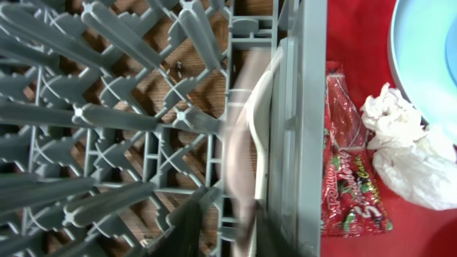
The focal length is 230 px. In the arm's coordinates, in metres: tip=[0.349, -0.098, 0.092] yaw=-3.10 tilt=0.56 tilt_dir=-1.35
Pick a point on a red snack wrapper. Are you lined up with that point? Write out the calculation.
Red snack wrapper: at (354, 214)
Spot straight below the gripper: (238, 185)
Gap right in the picture: about 0.085 m
Gap up in the picture: about -0.023 m
Picture right, in the arm's axes = (cos(yaw), sin(yaw)) = (cos(-3.10), sin(-3.10)) = (-0.999, -0.042)
Picture up, in the arm's axes = (-sin(yaw), cos(yaw)) = (0.042, -0.999)
Move = gap right * picture right + gap up * picture up = 0.085 * (-0.999, -0.042) + (-0.023) * (0.042, -0.999) = (-0.086, 0.019) m
Goal = tip + move = (0.349, -0.098) + (-0.086, 0.019) = (0.263, -0.079) m
Length of the move = sqrt((-0.086)^2 + 0.019^2) = 0.088 m
Lined up (within 0.02 m)? 0.088 >= 0.02, so no
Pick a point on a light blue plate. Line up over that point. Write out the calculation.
Light blue plate: at (423, 34)
Spot straight below the gripper: (238, 185)
Gap right in the picture: about 0.142 m
Gap up in the picture: about 0.115 m
Picture right, in the arm's axes = (cos(yaw), sin(yaw)) = (cos(-3.10), sin(-3.10)) = (-0.999, -0.042)
Picture up, in the arm's axes = (-sin(yaw), cos(yaw)) = (0.042, -0.999)
Move = gap right * picture right + gap up * picture up = 0.142 * (-0.999, -0.042) + 0.115 * (0.042, -0.999) = (-0.137, -0.121) m
Goal = tip + move = (0.349, -0.098) + (-0.137, -0.121) = (0.212, -0.219) m
Length of the move = sqrt((-0.137)^2 + (-0.121)^2) = 0.183 m
Lined up before moving (within 0.02 m)? 0.183 >= 0.02, so no
